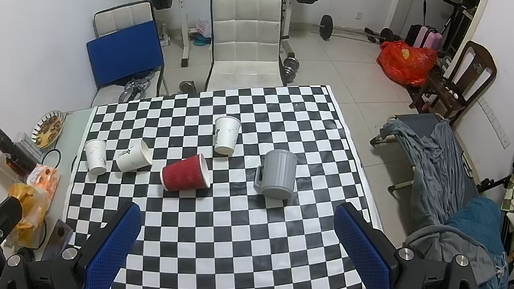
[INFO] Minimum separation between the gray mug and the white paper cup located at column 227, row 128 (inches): 3.0 in
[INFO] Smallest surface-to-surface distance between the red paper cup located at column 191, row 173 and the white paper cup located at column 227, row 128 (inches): 2.0 in
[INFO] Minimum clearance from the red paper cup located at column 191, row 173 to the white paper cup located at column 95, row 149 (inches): 7.3 in
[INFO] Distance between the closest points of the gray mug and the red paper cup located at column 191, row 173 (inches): 4.5 in
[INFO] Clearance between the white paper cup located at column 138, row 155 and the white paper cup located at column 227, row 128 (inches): 7.0 in
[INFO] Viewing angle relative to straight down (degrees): 34°
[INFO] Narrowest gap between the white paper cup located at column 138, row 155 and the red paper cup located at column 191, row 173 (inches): 2.6 in
